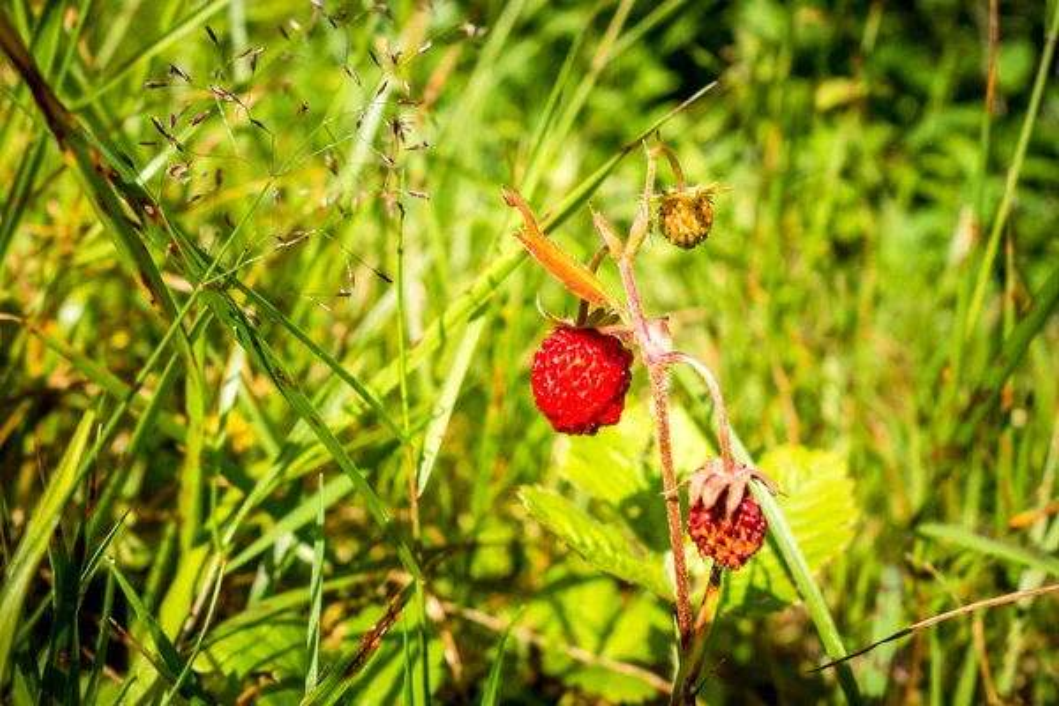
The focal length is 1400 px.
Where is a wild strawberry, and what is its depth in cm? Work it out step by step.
Location: (581, 380)
Opposite edges: (579, 433), (583, 329)
Apparent size = sqrt((583 - 579)^2 + (433 - 329)^2) = 104 px
Physical size ≈ 1.2 cm
Distance from the camera = focal length * physical size / apparent size = 1400 * 1.2 / 104 = 16.2 cm
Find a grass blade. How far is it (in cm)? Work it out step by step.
Location: (316, 593)
Opposite edges: (307, 692), (322, 473)
Apparent size = sqrt((322 - 307)^2 + (692 - 473)^2) = 220 px
Physical size ≈ 2.6 cm
Distance from the camera = focal length * physical size / apparent size = 1400 * 2.6 / 220 = 16.5 cm
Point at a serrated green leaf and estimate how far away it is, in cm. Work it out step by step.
Location: (641, 489)
Opposite edges: (556, 447), (849, 539)
Apparent size = sqrt((849 - 556)^2 + (539 - 447)^2) = 307 px
Physical size ≈ 4.5 cm
Distance from the camera = focal length * physical size / apparent size = 1400 * 4.5 / 307 = 20.5 cm
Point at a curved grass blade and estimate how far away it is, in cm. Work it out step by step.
Location: (514, 260)
Opposite edges: (355, 412), (715, 83)
Apparent size = sqrt((715 - 355)^2 + (412 - 83)^2) = 488 px
Physical size ≈ 6.8 cm
Distance from the camera = focal length * physical size / apparent size = 1400 * 6.8 / 488 = 19.5 cm
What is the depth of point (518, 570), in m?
0.24
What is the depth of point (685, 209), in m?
0.16
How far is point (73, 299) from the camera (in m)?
0.24
